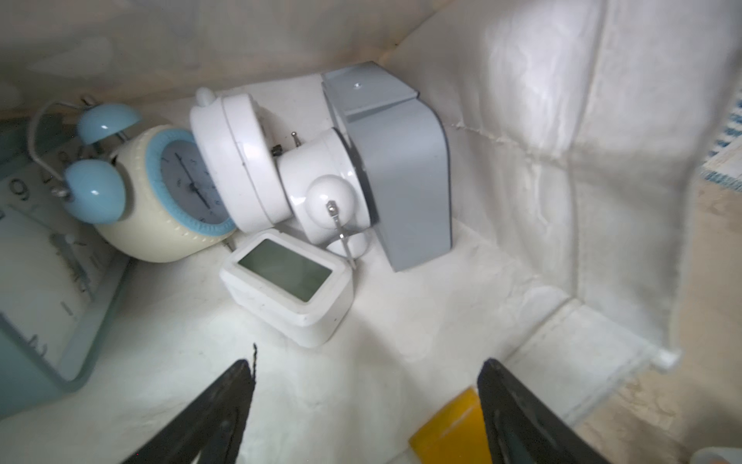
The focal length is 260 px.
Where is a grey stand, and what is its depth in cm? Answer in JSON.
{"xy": [397, 172], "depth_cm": 13.4}
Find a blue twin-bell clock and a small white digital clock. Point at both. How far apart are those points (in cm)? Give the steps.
Blue twin-bell clock: pixel (160, 188), depth ≈ 16.2 cm
Small white digital clock: pixel (286, 287), depth ≈ 16.7 cm
Difference across the image ≈ 9.6 cm
Depth difference = 16.7 - 16.2 = 0.5 cm
Distance = √(difference across the image² + depth difference²) = √(9.6² + 0.5²) = 9.6 cm
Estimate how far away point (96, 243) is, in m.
0.18
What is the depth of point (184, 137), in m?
0.18
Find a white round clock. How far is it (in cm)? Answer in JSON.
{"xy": [241, 161], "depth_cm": 16.5}
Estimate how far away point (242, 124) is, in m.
0.16
